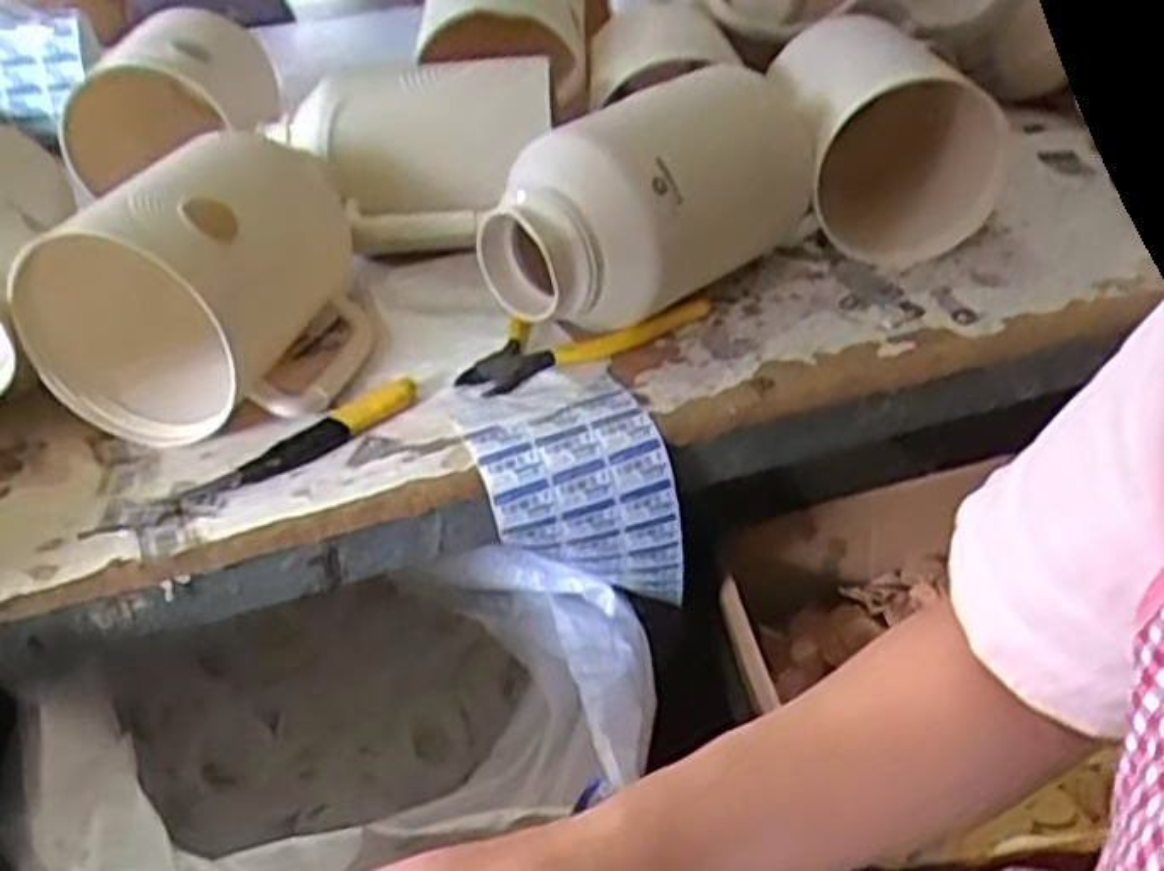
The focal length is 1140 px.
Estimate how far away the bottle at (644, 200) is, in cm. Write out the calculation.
Edges: (485, 281), (803, 122)
Actual span ≈ 23.2 cm
Apparent span = √((803 − 485)² + (281 − 122)²) = 356 px
Distance = focal length × actual span / apparent span = 1140 × 23.2 / 356 = 74.3 cm
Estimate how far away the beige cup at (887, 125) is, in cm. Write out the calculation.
Edges: (847, 14), (932, 259)
Actual span ≈ 18.6 cm
Apparent span = √((932 − 847)² + (259 − 14)²) = 259 px
Distance = focal length × actual span / apparent span = 1140 × 18.6 / 259 = 81.9 cm
